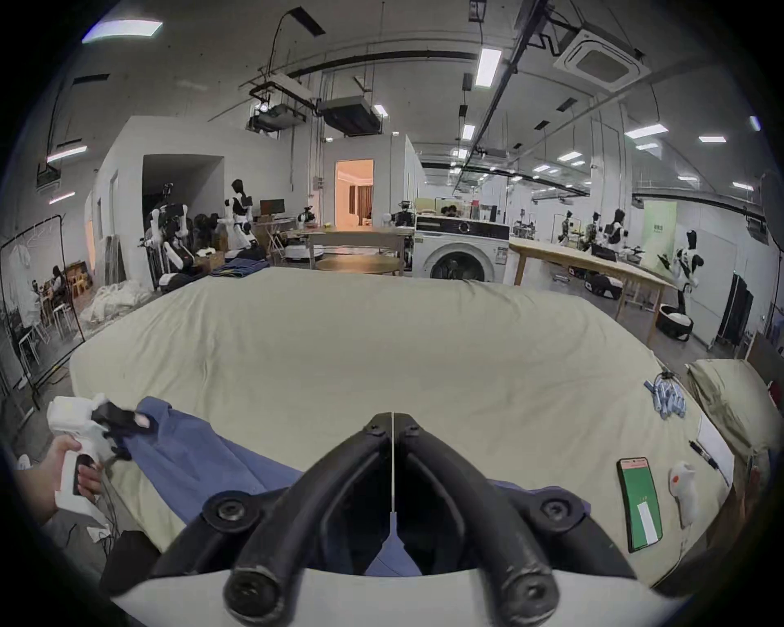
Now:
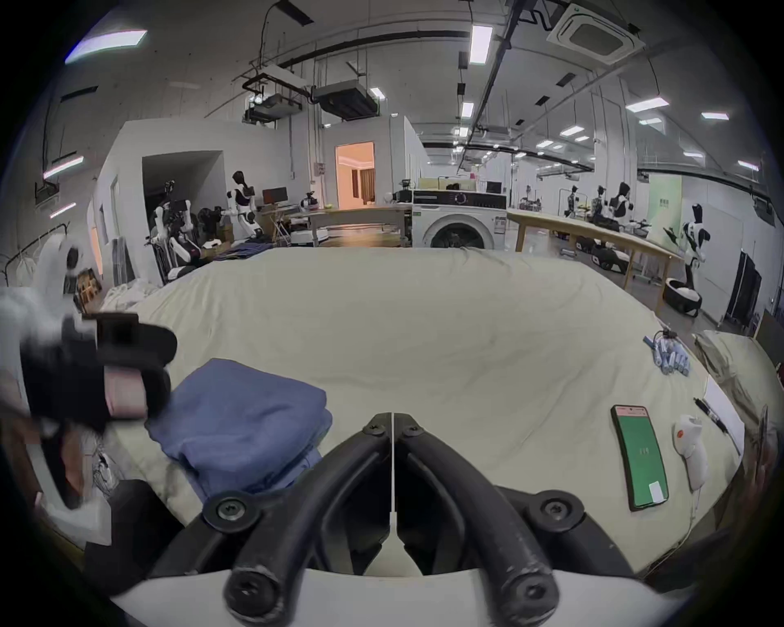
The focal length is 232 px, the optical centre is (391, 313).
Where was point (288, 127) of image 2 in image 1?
[290, 138]
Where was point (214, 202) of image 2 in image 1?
[211, 209]
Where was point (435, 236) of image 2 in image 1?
[436, 264]
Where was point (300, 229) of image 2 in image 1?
[295, 243]
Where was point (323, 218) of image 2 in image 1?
[321, 237]
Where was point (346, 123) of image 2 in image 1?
[348, 139]
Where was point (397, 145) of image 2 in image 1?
[396, 164]
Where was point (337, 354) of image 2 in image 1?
[352, 413]
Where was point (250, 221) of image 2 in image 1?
[246, 231]
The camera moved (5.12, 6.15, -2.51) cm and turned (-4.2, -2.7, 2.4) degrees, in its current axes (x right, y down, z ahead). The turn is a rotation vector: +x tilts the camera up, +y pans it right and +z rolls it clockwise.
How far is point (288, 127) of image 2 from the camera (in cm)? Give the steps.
In image 1: (290, 138)
Lens distortion: too large to triangulate
Depth by eye ~ 452.1 cm
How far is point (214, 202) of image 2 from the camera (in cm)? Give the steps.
In image 1: (211, 209)
Lens distortion: too large to triangulate
Depth by eye ~ 377.0 cm
